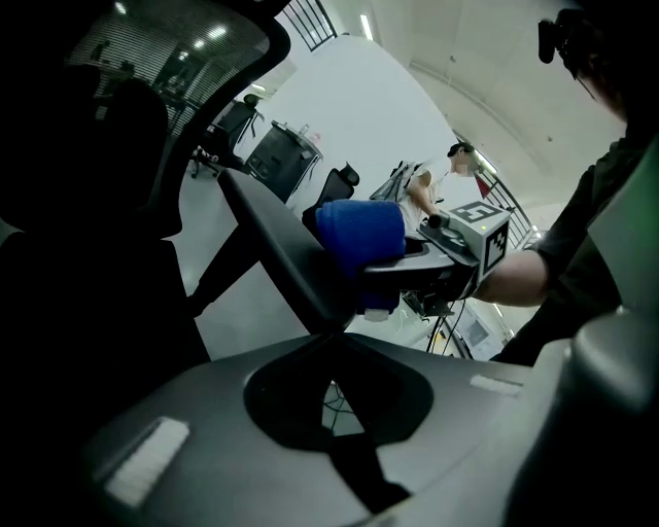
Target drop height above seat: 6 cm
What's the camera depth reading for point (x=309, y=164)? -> Maybe 1.60 metres.
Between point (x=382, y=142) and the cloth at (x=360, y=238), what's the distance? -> I'd say 2.17 metres.
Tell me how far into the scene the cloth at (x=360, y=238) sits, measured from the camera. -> 0.14 metres.
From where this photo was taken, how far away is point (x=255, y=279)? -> Roughly 1.21 metres.
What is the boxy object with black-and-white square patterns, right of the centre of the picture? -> It is a white cube with black-and-white marker patterns on its faces.
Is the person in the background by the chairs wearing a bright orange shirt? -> No, the shirt is white
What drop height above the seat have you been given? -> 6 cm
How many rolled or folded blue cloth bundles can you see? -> Just one
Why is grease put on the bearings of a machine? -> Grease reduces friction and wear between the moving parts.
